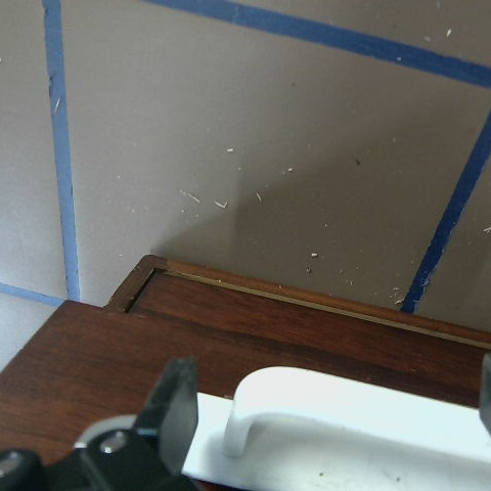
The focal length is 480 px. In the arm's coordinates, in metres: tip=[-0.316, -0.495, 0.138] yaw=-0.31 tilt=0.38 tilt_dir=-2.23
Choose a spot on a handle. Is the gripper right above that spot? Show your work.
Handle: at (317, 404)
Spot straight below the gripper: (360, 183)
Error right in the image ~ -0.007 m
Error up in the image ~ -0.020 m
Image right, in the arm's axes = (cos(yaw), sin(yaw)) = (cos(-0.31), sin(-0.31)) = (0.952, -0.305)
Image up, in the arm's axes = (-sin(yaw), cos(yaw)) = (0.305, 0.952)
Move = error right * image right + error up * image up = -0.007 * (0.952, -0.305) + (-0.020) * (0.305, 0.952) = (-0.013, -0.017) m
New position = tip + move = (-0.316, -0.495) + (-0.013, -0.017) = (-0.329, -0.512) m
Distance to move = sqrt((-0.013)**2 + (-0.017)**2) = 0.021 m
Lined up (within 0.02 m)? 0.021 >= 0.02, so no
